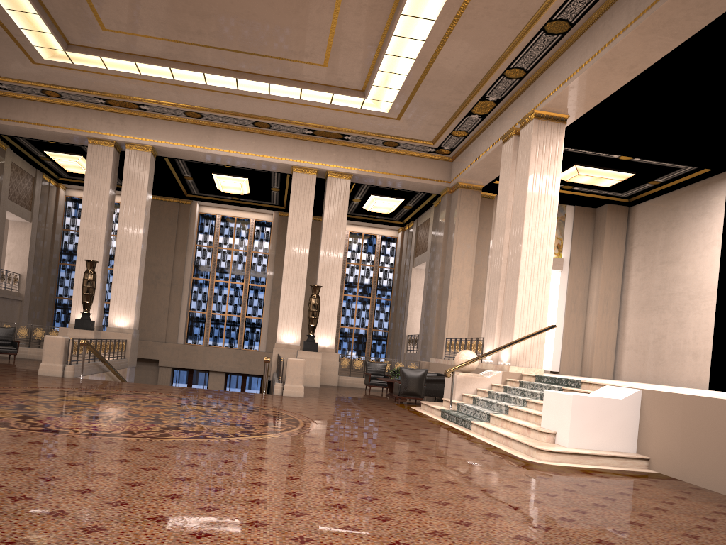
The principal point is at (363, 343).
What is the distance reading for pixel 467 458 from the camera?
23.5ft

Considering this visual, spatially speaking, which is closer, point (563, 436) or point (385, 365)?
point (563, 436)

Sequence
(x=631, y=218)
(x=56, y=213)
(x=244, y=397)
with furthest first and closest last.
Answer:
1. (x=56, y=213)
2. (x=631, y=218)
3. (x=244, y=397)

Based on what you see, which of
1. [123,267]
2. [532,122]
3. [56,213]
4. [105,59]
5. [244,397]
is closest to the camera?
[244,397]

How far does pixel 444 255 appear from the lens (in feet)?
63.0

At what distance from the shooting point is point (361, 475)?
557 cm

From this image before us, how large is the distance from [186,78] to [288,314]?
6789mm

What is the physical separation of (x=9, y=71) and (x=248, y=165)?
6476 mm

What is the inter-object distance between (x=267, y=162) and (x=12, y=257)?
10.3 meters

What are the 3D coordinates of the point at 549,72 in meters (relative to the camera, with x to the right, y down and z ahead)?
(3.71, -5.41, 12.46)

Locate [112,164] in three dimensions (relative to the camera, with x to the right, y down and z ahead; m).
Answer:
(-7.12, -5.09, 17.76)

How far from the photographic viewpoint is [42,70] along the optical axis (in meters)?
15.6

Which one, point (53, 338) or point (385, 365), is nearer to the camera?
point (53, 338)

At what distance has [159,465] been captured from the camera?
16.9 feet

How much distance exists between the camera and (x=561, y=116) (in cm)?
1288

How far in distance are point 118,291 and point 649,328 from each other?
1517 cm

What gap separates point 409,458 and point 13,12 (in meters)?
12.6

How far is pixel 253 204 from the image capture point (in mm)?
24726

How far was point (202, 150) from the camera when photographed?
707 inches

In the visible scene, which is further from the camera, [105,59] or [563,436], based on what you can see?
[105,59]

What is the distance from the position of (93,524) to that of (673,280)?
16.9 m

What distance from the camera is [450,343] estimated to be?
58.3ft

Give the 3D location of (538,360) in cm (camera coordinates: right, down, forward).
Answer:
(361, 33, 1287)
